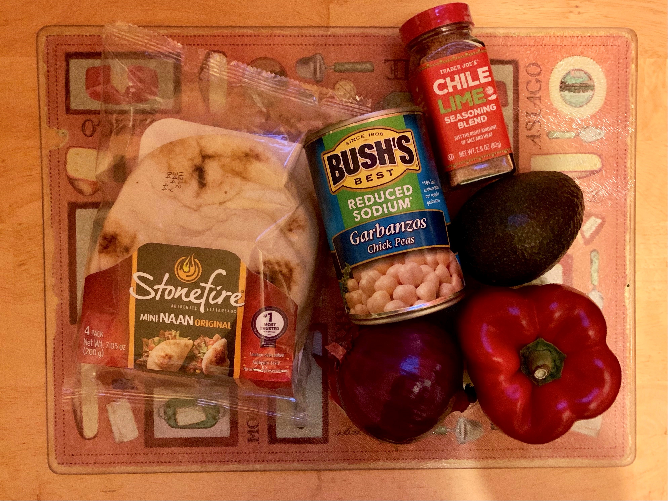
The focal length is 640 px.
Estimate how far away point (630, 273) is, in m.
0.409
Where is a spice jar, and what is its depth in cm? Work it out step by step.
Position in the image: (457, 93)
Edges: (431, 9), (484, 178)
Size in pixels = √((484 − 431)² + (178 − 9)²) = 177 px
Real size ≈ 10.0 cm
Depth = focal length × real size / size in pixels = 640 × 10.0 / 177 = 36.2 cm
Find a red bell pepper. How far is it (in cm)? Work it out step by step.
Position in the image: (538, 359)
Edges: (478, 293), (590, 417)
Size in pixels = √((590 − 478)² + (417 − 293)²) = 167 px
Real size ≈ 9.2 cm
Depth = focal length × real size / size in pixels = 640 × 9.2 / 167 = 35.3 cm
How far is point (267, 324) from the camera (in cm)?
36.2
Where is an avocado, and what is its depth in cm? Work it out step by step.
Position in the image: (518, 227)
Edges: (461, 262), (580, 189)
Size in pixels = √((580 − 461)² + (262 − 189)²) = 140 px
Real size ≈ 7.7 cm
Depth = focal length × real size / size in pixels = 640 × 7.7 / 140 = 35.2 cm
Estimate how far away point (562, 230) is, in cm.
34.9
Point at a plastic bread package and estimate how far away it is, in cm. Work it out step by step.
Position in the image: (197, 230)
Edges: (180, 417), (214, 53)
Size in pixels = √((214 − 180)² + (417 − 53)²) = 366 px
Real size ≈ 20.8 cm
Depth = focal length × real size / size in pixels = 640 × 20.8 / 366 = 36.4 cm
